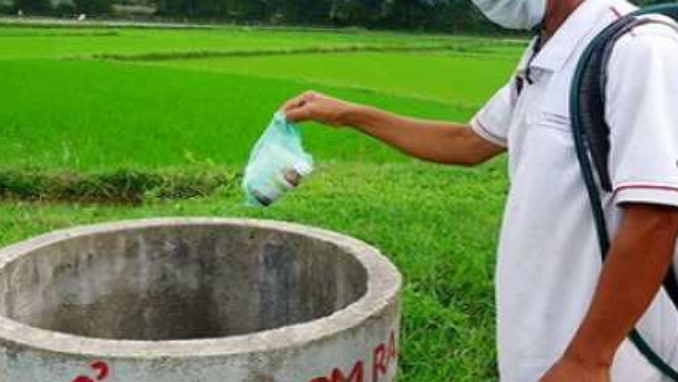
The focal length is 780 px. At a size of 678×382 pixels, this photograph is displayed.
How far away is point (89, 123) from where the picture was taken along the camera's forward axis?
889 centimetres

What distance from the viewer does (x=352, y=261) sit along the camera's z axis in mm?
2270

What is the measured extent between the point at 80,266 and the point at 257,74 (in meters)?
13.2

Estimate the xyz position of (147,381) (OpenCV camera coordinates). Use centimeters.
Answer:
(-39, 39, 158)

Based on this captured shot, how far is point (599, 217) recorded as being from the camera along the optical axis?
1.37 meters

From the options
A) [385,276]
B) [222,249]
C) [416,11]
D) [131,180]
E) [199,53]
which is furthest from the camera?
[416,11]

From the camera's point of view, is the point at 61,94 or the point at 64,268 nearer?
the point at 64,268

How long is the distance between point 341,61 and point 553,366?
18.1 meters

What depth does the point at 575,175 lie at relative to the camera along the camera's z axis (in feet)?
4.63

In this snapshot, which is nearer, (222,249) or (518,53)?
(222,249)

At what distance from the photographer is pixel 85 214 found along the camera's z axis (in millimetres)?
5532

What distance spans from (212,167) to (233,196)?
1006mm

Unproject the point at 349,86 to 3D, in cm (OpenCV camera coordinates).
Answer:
(17, -181, 1359)

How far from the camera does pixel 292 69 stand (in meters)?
16.7

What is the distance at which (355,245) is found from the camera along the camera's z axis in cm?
234

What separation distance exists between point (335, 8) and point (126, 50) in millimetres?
19518

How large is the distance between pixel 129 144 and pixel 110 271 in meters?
5.74

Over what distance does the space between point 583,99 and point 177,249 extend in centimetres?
160

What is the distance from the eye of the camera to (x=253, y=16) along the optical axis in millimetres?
38519

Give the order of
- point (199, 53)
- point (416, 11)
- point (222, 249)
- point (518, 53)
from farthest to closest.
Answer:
point (416, 11) > point (518, 53) > point (199, 53) > point (222, 249)

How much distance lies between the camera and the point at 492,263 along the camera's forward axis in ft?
14.5

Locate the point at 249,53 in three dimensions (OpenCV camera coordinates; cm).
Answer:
(-233, -356, 2004)
